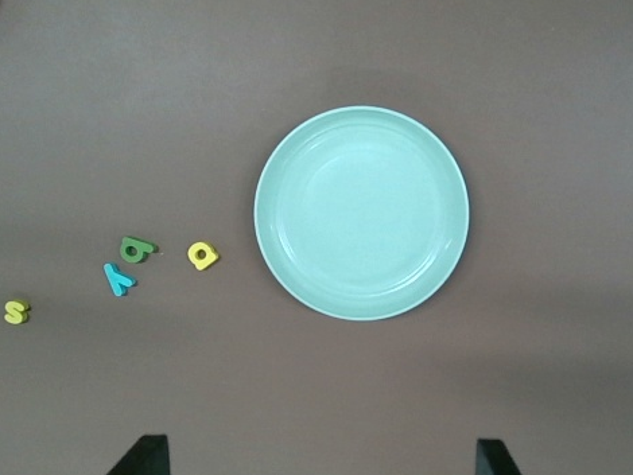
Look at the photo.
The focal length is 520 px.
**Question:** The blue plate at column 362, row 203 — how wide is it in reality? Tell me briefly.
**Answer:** The real width of the blue plate at column 362, row 203 is roughly 19.6cm.

